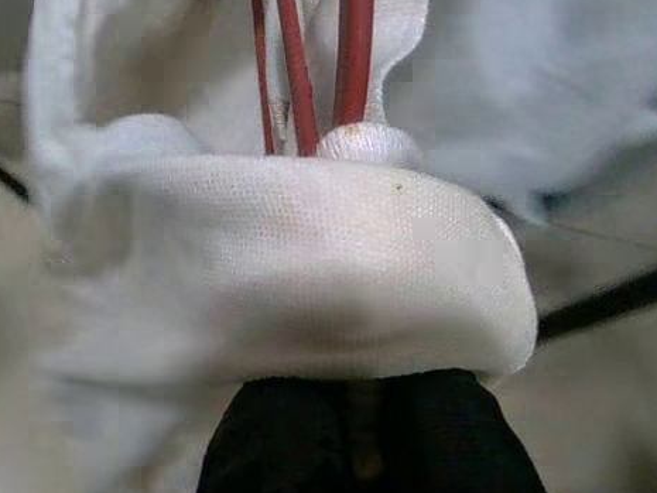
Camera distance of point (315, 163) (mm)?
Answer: 64
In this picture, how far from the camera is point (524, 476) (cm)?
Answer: 6.3
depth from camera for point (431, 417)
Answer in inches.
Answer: 2.5
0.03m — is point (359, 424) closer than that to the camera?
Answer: no
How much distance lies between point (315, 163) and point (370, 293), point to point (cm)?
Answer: 1.6
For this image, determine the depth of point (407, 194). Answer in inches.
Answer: 2.6
